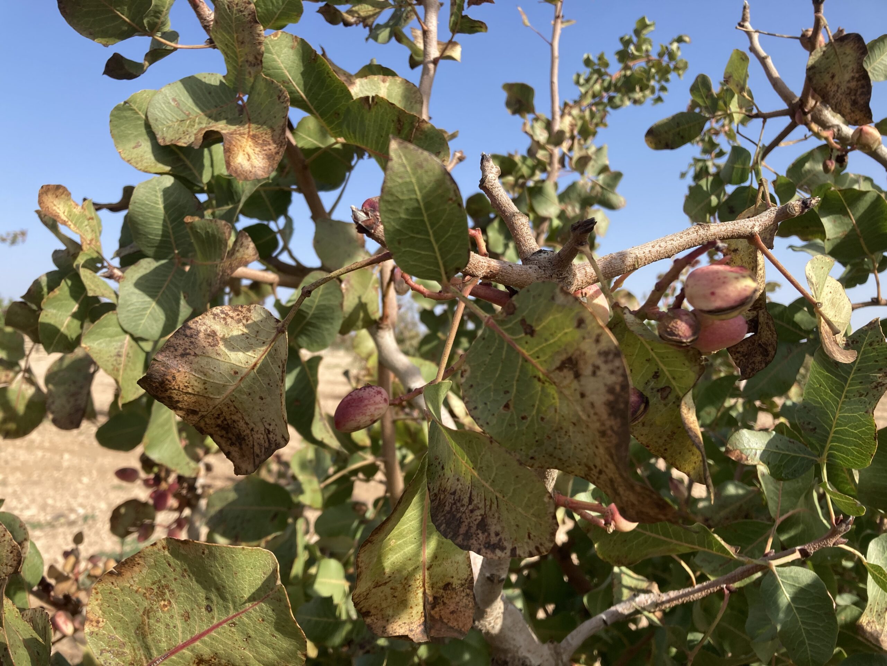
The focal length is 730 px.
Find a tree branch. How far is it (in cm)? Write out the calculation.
Pixel: (607, 262)
Opposite edges: (379, 244), (816, 202)
Size in the image = √((816 - 379)² + (244 - 202)²) = 439 px
True size ≈ 12.8 cm
Depth = focal length × true size / size in the image = 730 × 12.8 / 439 = 21.3 cm
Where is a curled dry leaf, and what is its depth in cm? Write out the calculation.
Pixel: (227, 380)
Opposite edges: (200, 316), (261, 462)
Size in the image = √((261 - 200)² + (462 - 316)²) = 158 px
True size ≈ 4.8 cm
Depth = focal length × true size / size in the image = 730 × 4.8 / 158 = 22.2 cm
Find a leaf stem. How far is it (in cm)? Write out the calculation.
Pixel: (329, 278)
Opposite edges: (279, 327), (389, 252)
Size in the image = √((389 - 279)² + (327 - 252)²) = 133 px
True size ≈ 3.6 cm
Depth = focal length × true size / size in the image = 730 × 3.6 / 133 = 19.8 cm
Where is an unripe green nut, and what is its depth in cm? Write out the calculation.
Pixel: (720, 290)
Opposite edges: (684, 289), (756, 290)
Size in the image = √((756 - 684)² + (290 - 289)²) = 72 px
True size ≈ 2.0 cm
Depth = focal length × true size / size in the image = 730 × 2.0 / 72 = 20.3 cm
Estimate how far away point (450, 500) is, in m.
0.193
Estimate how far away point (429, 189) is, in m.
0.179
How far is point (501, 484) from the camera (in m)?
0.190
